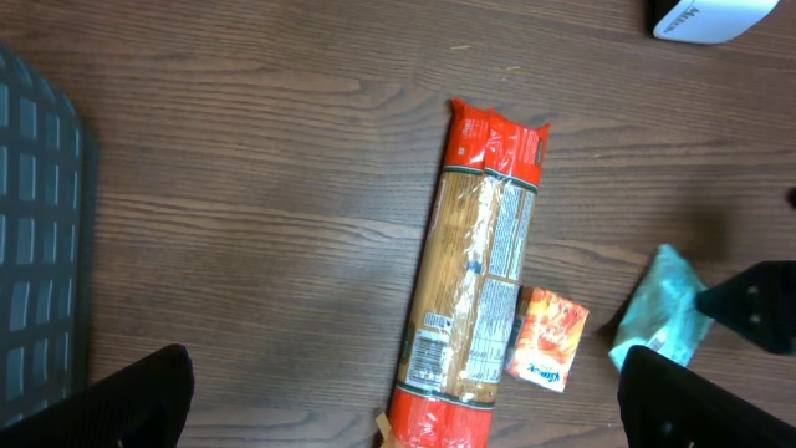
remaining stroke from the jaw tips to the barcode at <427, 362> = 17 cm
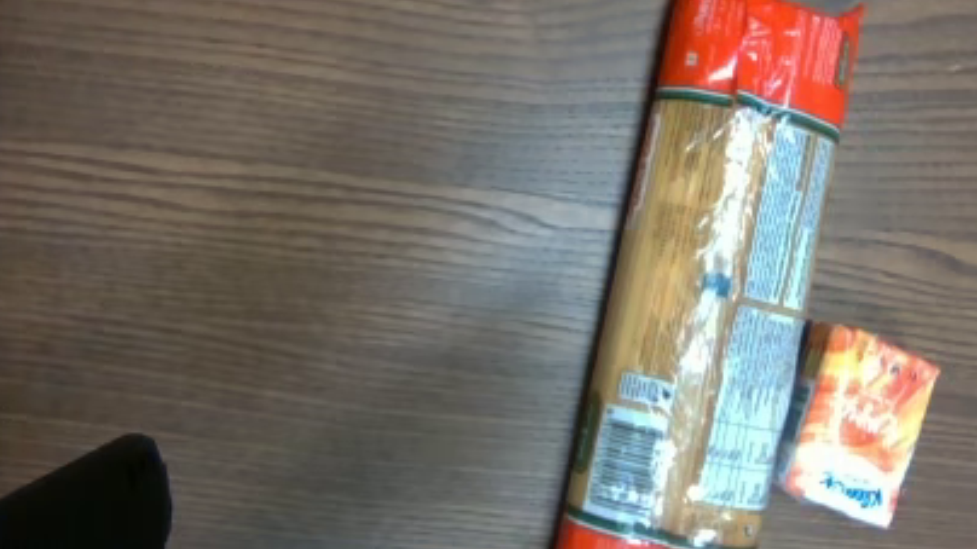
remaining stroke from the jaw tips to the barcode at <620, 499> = 16 cm
